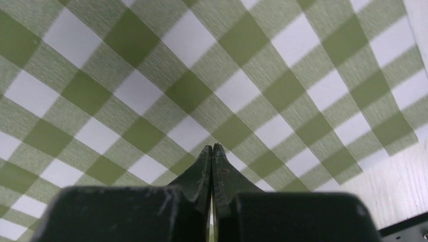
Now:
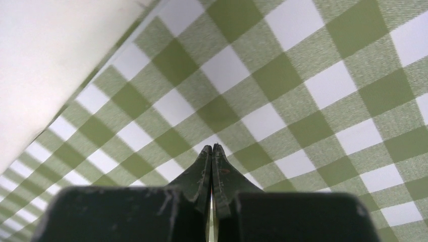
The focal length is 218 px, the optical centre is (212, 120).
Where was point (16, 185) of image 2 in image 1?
out of view
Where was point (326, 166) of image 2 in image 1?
[280, 85]
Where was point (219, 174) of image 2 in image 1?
on the gripper
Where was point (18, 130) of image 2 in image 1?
out of view
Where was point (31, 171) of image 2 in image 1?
out of view
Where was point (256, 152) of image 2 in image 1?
[201, 80]
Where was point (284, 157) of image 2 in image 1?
[234, 82]
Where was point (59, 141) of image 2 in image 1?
out of view
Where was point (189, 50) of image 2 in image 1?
out of view
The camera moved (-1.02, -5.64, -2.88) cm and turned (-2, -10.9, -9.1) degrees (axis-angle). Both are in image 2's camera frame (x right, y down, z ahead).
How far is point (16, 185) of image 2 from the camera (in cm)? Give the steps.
Same point in image 1: out of view, so can't triangulate
Estimated depth ~ 25.5 cm
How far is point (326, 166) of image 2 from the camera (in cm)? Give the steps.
Same point in image 1: (280, 85)
Lens distortion: small
Corrected for the turn = (280, 85) rotated by (2, 10.9, 9.1) degrees = (335, 90)
Parallax in y = 90 - 166 = -76 px
Pixels from centre = 90 - 120 = -30 px
Depth = (focal length * move down - pixels from centre * move ahead) / parallax = (218 * (-5.64) - (-30) * (-2.88)) / (-76) = (-1229.52 - 86.4) / (-76) = -1315.92 / (-76) = 17.3 cm
